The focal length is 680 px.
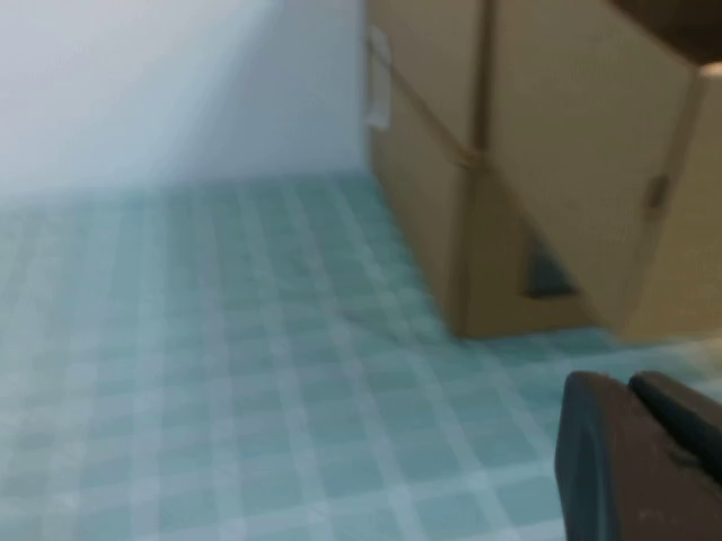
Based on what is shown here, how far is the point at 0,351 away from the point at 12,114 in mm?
278

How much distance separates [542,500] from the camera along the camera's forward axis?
366mm

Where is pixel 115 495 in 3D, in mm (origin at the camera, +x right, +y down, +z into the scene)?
(-139, 123, 388)

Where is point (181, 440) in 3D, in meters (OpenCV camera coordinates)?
(-0.111, 0.100, 0.421)

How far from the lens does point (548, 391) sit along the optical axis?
0.438m

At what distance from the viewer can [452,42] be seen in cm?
42.4

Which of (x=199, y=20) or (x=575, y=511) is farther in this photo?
(x=199, y=20)

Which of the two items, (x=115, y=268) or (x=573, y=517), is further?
(x=115, y=268)

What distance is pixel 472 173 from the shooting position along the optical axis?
42.8 centimetres

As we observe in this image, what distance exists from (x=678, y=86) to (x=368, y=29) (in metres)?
0.483

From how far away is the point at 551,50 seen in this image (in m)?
0.309

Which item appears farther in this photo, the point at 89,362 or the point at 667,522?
the point at 89,362

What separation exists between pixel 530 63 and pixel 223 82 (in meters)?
0.438

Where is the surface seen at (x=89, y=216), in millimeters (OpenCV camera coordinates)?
(-273, -60, 690)

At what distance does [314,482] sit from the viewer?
1.265ft

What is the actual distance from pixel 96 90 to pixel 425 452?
49.5 centimetres

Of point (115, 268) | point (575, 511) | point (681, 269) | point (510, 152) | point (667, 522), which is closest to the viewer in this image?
point (667, 522)

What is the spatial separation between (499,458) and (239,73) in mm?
478

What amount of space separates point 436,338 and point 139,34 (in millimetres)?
417

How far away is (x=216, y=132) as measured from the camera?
72.3 cm

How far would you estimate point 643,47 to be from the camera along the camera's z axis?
24.0cm

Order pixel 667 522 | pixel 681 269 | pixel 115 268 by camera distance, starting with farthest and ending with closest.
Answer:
pixel 115 268, pixel 681 269, pixel 667 522

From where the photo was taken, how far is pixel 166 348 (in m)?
0.500
